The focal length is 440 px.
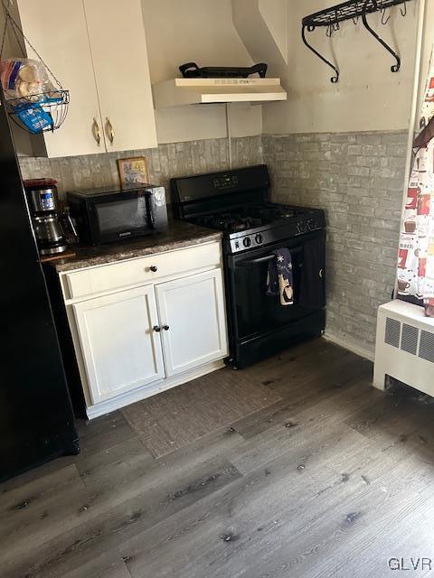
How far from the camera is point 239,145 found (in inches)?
128

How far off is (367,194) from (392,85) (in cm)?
59

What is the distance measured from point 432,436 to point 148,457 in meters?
1.39

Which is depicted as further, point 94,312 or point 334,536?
point 94,312

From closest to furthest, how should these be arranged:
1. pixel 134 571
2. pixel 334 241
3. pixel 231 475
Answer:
pixel 134 571, pixel 231 475, pixel 334 241

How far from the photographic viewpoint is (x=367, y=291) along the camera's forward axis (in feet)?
9.16

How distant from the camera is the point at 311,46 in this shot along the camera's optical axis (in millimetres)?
2713

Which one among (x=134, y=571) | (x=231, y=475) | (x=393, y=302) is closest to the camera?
(x=134, y=571)

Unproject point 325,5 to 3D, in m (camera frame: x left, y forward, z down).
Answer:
(-0.63, 2.55, -1.63)

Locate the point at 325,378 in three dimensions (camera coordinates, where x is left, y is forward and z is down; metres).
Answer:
(-0.66, 2.70, 0.55)

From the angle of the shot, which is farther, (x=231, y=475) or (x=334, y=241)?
(x=334, y=241)

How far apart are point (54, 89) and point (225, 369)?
1.87m

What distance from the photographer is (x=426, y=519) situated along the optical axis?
5.68ft

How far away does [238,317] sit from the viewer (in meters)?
2.73

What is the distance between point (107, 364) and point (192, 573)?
1.12 metres

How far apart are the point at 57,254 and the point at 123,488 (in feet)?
3.79

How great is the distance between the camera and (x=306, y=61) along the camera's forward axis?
9.12 ft

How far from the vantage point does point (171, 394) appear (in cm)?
266

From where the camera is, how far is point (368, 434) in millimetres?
2213

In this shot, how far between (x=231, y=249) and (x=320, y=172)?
864 mm

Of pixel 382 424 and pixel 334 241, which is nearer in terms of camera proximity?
pixel 382 424

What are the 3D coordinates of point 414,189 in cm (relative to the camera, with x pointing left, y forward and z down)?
(-101, 227, -51)

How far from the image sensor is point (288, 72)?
2.94 metres
